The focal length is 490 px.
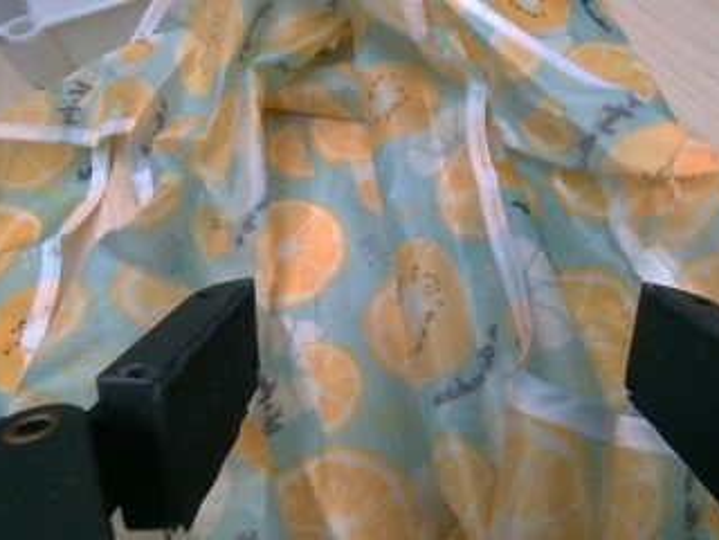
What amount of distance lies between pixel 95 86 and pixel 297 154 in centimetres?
9.9

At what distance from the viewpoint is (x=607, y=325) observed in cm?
15.6

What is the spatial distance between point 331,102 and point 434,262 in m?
0.120

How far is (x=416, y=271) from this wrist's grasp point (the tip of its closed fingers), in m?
0.042

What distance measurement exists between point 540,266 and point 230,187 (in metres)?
0.133

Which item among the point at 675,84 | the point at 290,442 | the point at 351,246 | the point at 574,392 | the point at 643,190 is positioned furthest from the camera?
the point at 675,84

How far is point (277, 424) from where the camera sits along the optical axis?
0.175 m

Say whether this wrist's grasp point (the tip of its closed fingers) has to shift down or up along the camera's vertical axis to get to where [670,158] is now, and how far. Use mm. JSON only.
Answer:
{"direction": "up", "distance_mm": 40}

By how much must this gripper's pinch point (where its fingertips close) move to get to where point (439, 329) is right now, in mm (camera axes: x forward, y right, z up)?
(29, 6, -11)

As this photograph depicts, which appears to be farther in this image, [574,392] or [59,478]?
[574,392]

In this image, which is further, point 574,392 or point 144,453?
point 574,392

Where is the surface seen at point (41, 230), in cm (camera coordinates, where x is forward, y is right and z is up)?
(22.2, -13.8, 1.7)

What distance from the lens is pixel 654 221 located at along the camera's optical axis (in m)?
0.147

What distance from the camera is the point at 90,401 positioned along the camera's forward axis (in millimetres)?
126

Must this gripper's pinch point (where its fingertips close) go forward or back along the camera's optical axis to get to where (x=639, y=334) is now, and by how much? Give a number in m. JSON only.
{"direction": "back", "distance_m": 0.022}

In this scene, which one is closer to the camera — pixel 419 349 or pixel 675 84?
pixel 419 349

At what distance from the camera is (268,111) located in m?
0.251

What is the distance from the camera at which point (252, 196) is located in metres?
0.204

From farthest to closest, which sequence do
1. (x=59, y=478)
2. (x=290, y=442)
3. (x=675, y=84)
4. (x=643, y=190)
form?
(x=675, y=84) > (x=290, y=442) > (x=643, y=190) > (x=59, y=478)

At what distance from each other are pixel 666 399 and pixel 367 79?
0.172 meters

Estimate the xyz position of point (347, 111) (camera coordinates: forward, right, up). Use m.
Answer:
(0.238, -0.005, 0.077)

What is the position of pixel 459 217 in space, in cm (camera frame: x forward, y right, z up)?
(16.4, 3.4, 1.8)

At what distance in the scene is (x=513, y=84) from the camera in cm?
16.8

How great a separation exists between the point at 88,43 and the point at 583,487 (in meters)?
0.287

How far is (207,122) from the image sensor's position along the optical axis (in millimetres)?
222

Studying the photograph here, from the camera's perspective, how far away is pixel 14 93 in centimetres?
27.3

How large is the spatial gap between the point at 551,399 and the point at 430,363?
33mm
